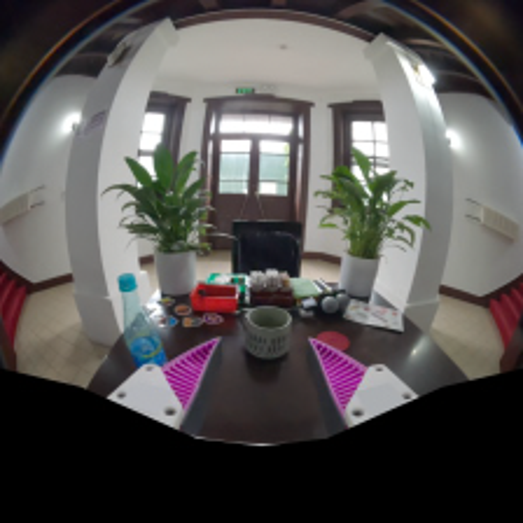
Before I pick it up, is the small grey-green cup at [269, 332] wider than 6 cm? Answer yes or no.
Yes
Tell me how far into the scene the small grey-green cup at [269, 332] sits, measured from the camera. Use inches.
Somewhere near 15.1 in.
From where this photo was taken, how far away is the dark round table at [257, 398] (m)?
It's roughly 0.317 m from the lens.
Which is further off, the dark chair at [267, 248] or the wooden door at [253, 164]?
The wooden door is the more distant one.
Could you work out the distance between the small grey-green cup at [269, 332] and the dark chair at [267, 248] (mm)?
Roughly 779 mm in a straight line.
